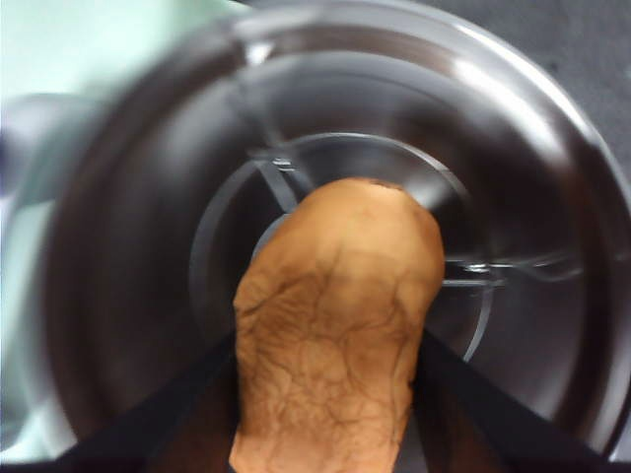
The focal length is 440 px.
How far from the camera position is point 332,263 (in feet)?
0.318

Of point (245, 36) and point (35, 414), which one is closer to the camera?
point (245, 36)

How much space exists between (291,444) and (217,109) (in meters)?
0.102

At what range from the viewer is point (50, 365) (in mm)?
125

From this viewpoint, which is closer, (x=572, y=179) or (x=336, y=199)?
(x=336, y=199)

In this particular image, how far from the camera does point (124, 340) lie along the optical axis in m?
0.140

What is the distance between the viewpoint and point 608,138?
0.227 metres

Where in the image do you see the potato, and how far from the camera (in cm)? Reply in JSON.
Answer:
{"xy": [335, 336], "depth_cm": 9.6}

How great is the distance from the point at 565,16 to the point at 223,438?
248 mm

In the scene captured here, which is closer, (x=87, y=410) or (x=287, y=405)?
(x=287, y=405)

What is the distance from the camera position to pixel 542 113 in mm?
141

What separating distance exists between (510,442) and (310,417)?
4.3 cm

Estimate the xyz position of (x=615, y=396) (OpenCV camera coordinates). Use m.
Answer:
(0.081, 0.045, 0.123)

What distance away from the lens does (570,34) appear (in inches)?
8.91

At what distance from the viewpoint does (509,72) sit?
14.0 centimetres

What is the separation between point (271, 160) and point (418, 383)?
0.091 meters

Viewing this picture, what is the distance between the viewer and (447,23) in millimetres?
140

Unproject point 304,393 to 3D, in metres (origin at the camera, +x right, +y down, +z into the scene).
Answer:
(-0.004, 0.035, 0.098)
